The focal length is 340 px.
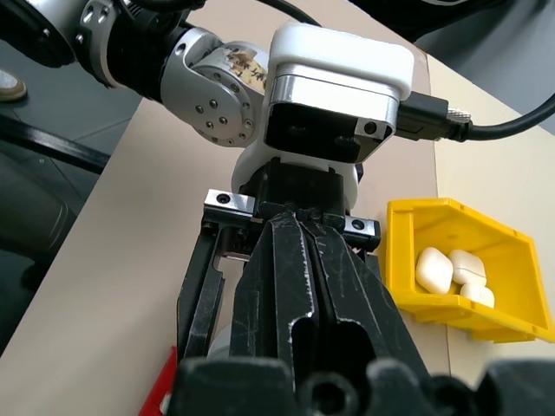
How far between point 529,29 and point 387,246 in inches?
38.59

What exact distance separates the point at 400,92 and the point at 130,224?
0.236 m

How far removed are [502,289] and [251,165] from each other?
14.58 inches

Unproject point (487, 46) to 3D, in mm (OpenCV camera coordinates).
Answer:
(658, -495, 1047)

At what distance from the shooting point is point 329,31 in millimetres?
104

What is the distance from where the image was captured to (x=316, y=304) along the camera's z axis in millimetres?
61

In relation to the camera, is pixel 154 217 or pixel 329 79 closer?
pixel 329 79

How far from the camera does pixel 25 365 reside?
0.699 ft

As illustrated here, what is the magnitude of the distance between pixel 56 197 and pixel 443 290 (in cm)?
47.3

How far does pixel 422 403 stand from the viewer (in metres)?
0.046

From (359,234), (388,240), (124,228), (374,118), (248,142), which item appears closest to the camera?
(374,118)

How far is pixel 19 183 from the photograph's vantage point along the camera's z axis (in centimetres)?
37.7

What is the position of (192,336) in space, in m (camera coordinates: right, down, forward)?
(-0.026, 0.042, 0.110)

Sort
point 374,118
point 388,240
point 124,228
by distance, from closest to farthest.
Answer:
point 374,118 → point 124,228 → point 388,240

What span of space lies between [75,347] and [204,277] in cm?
16.3

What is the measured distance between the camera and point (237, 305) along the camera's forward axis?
0.063m

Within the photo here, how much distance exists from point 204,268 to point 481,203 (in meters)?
0.498

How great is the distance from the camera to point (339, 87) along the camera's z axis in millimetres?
104

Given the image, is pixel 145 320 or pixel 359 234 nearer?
pixel 359 234

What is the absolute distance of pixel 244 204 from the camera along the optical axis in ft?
0.459

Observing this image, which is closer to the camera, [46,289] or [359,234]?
[359,234]

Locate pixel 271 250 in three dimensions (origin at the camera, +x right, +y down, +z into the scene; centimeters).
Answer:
(0.0, 0.9, 7.2)

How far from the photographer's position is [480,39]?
1089 millimetres
